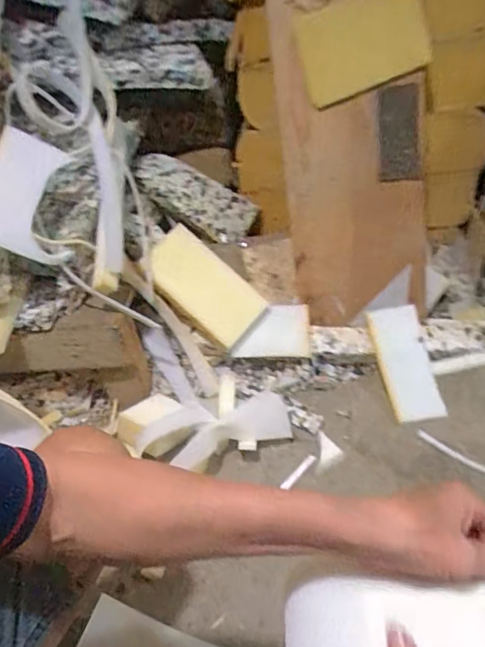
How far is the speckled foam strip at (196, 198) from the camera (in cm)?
112.0
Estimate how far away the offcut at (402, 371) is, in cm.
94.8
